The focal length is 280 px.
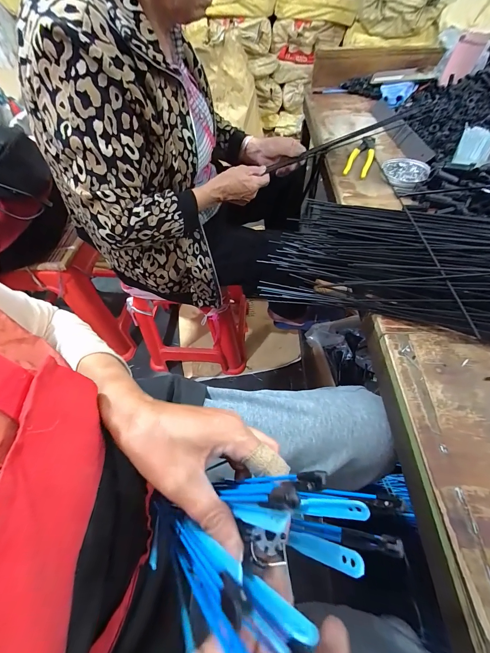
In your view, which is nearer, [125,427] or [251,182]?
[125,427]

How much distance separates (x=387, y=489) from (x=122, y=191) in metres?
1.00

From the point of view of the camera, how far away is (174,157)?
527 millimetres

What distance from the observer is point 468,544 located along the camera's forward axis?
227 mm

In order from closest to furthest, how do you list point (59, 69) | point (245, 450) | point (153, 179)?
point (245, 450) < point (59, 69) < point (153, 179)

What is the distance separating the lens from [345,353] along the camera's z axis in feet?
3.07

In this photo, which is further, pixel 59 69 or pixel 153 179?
pixel 153 179

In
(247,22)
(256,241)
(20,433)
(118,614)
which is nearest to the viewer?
(20,433)

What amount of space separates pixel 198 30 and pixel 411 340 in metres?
1.97

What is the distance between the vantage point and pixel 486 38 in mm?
676

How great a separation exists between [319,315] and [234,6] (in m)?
1.79

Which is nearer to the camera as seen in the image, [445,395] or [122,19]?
[445,395]

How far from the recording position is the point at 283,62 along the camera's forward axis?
1.66m

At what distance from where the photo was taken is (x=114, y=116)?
430mm

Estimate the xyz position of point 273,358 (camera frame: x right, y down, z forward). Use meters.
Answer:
(0.121, 0.138, 1.206)

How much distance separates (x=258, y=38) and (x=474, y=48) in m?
1.40

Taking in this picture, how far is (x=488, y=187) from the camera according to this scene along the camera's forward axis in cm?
46.0

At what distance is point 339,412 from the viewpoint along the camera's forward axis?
1.152ft

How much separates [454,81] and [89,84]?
0.91 metres

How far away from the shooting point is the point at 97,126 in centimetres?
42.0

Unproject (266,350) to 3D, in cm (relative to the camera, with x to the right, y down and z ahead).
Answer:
(9.2, 10.2, 121.9)

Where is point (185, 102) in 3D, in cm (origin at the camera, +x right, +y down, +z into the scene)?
(-11.0, -41.5, 51.3)

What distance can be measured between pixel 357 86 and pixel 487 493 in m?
1.01
